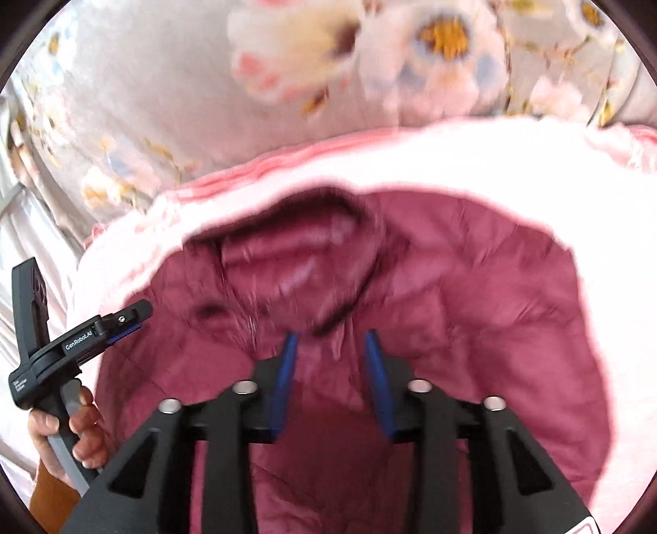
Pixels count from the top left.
Prompt: Does pixel (266, 440) appear closer to the camera than pixel (300, 373) in this picture?
Options: No | Yes
Response: Yes

Prompt: Ranking pixel (319, 223) and pixel (157, 133) by distance from the camera, which comes out farther?
Options: pixel (157, 133) | pixel (319, 223)
Response: pixel (157, 133)

Prompt: How far away from the viewer does pixel (383, 152) sit?
Options: 15.7 cm | 56.7 cm | 8.2 cm | 29.8 cm
Response: 29.8 cm

Prompt: Can you tell how far pixel (244, 364) is from the camera?
Options: 18.7 cm | 85.0 cm | 181.1 cm | 39.9 cm
Response: 18.7 cm

